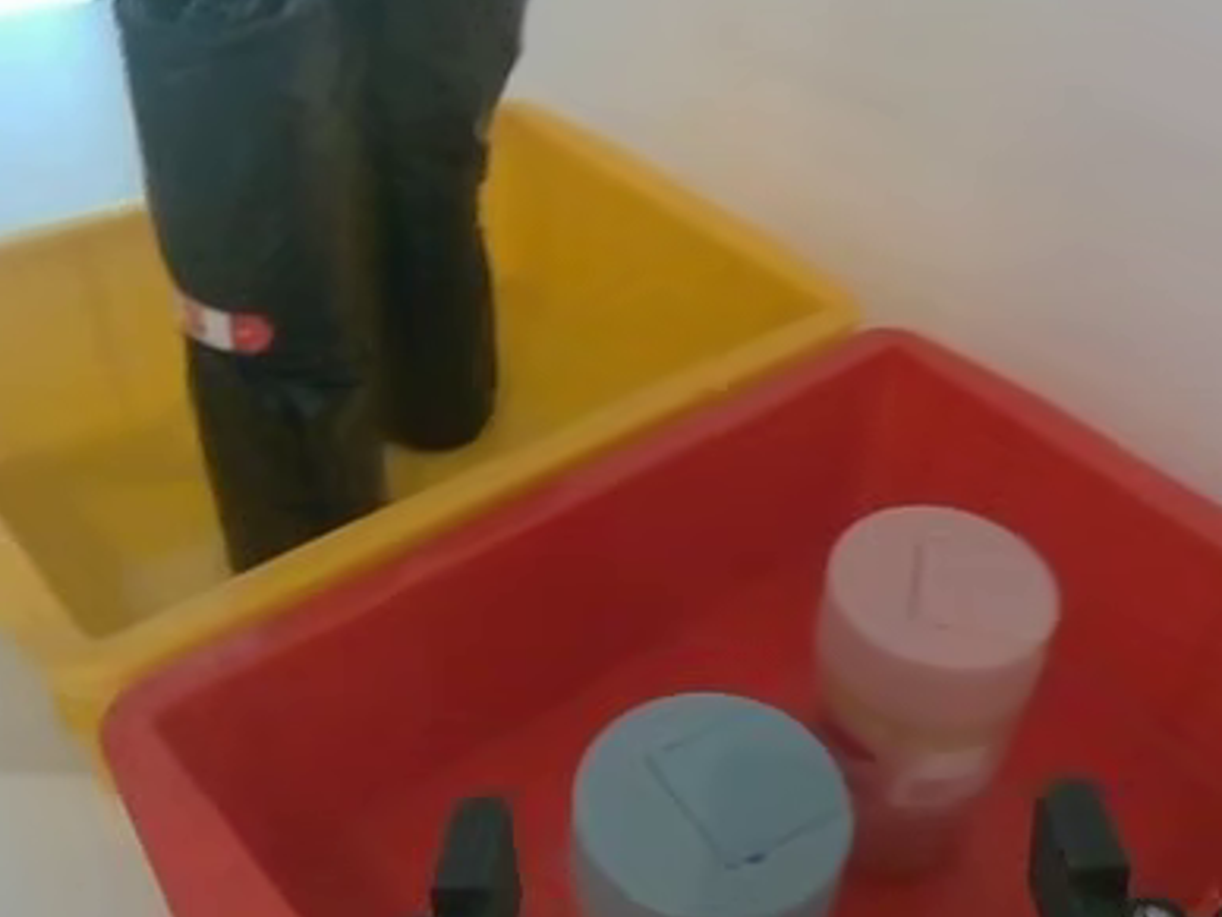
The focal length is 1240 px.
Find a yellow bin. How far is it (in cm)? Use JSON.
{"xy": [4, 373], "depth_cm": 33.9}
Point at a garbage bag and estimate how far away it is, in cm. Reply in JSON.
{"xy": [262, 244], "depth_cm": 27.9}
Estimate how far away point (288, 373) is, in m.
0.298
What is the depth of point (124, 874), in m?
0.280
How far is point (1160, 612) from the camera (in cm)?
31.3
